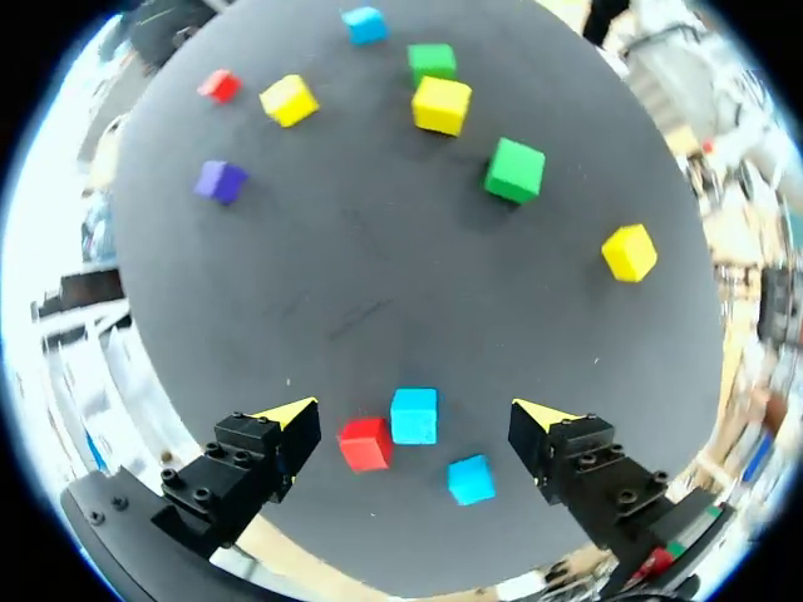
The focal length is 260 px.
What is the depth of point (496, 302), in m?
0.178
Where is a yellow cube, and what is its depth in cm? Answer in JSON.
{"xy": [442, 99], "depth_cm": 13.1}
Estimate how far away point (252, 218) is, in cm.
18.3
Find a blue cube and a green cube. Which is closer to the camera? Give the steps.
Blue cube: pixel (414, 406), depth ≈ 16.5 cm
Green cube: pixel (515, 176), depth ≈ 13.8 cm
Depths: 13.8 < 16.5
Closer: green cube
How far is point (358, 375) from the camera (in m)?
0.193
